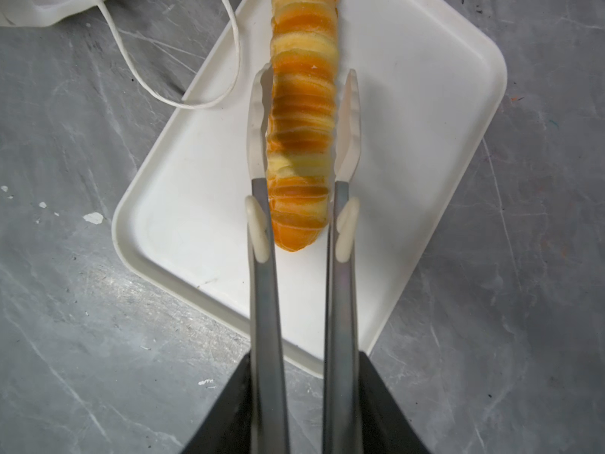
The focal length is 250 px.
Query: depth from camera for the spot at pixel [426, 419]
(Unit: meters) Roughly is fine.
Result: about 0.24 m
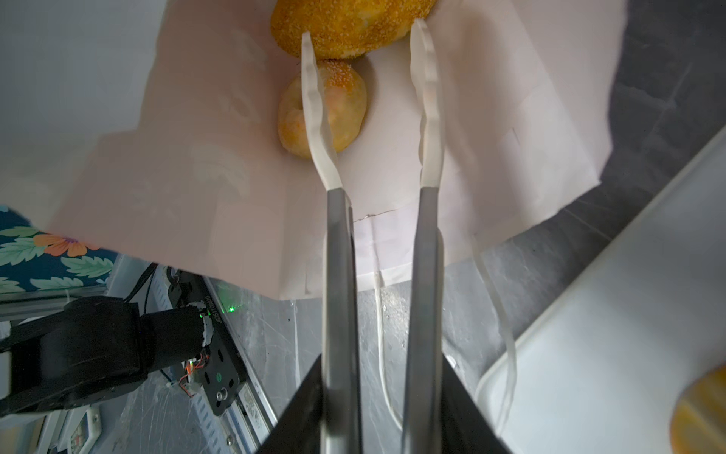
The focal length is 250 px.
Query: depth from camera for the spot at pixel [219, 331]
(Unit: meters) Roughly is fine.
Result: about 0.33 m
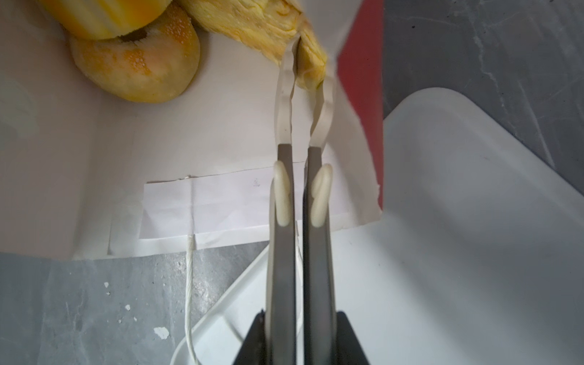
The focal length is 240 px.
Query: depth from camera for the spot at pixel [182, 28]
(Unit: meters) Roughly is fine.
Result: about 0.18 m
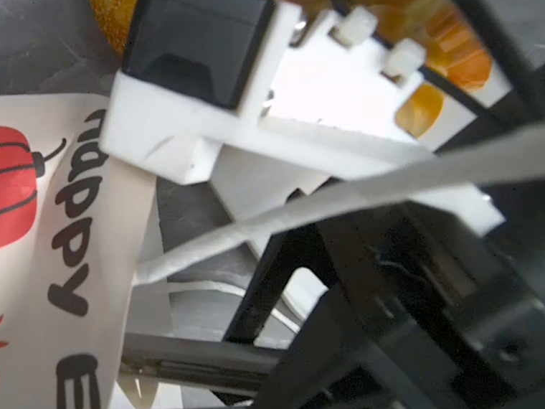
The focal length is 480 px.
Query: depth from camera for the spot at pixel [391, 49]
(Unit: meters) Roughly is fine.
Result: about 0.14 m
